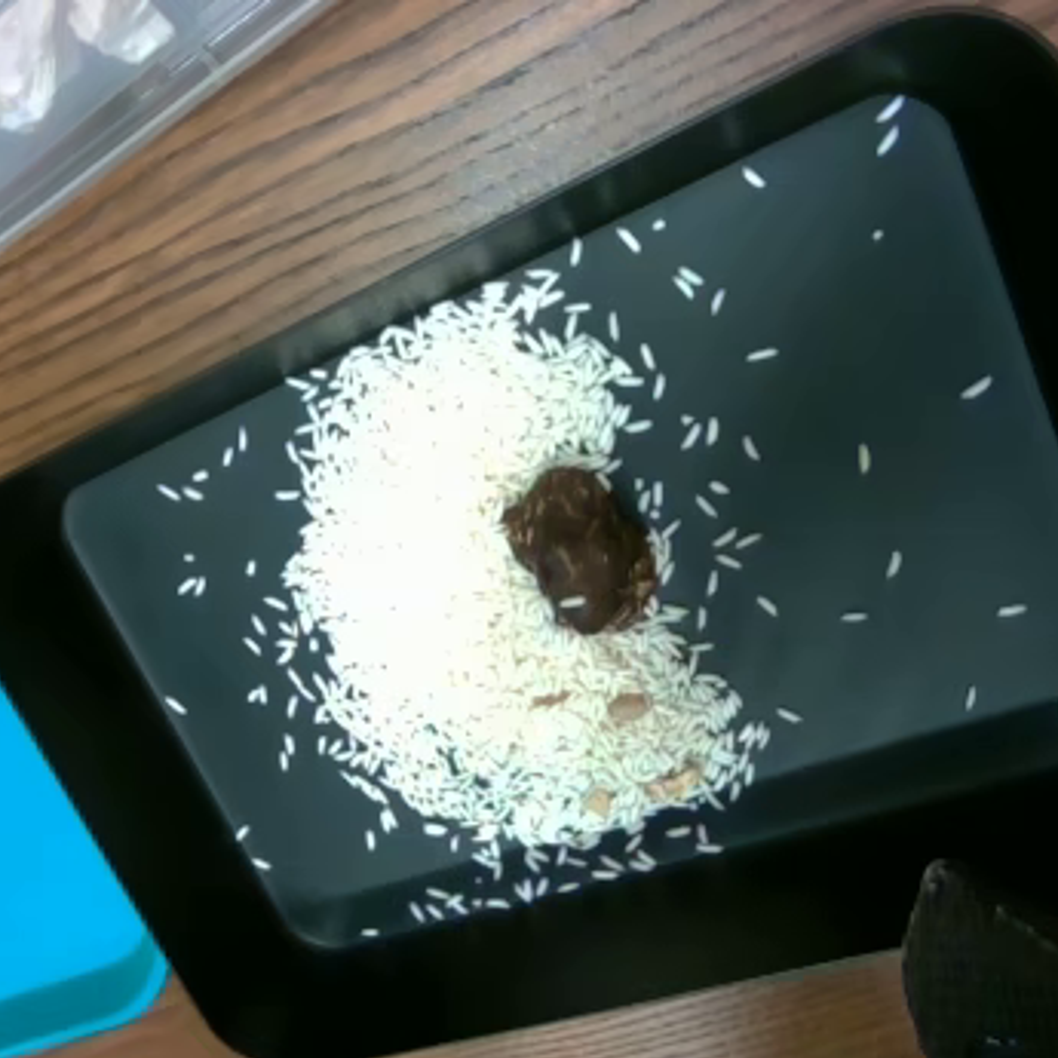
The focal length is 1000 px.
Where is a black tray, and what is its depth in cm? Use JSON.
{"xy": [921, 265], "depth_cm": 21.6}
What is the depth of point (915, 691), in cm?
24.6
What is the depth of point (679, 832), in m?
0.27
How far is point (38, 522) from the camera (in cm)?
27.7
